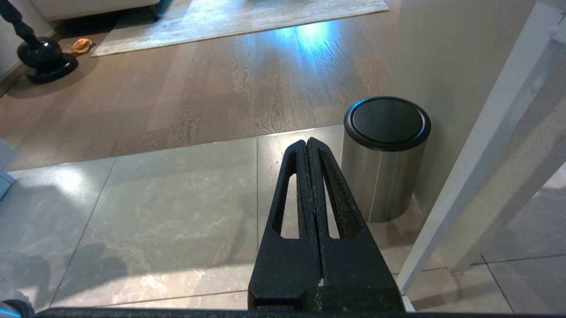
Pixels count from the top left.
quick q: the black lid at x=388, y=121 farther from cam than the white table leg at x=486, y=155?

yes

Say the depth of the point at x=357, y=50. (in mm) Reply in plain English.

The range from the camera to the point at x=357, y=50 is 1509 millimeters.

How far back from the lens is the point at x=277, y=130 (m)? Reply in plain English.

The distance from the camera to the point at x=277, y=130 is 1.165 meters.

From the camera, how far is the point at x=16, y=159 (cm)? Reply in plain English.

From the lens, the point at x=16, y=159 is about 123.9 centimeters away.

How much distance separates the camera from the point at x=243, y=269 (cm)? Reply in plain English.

Measured from the camera, the point at x=243, y=269 is 79.6 centimeters away.

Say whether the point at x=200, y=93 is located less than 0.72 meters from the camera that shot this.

no

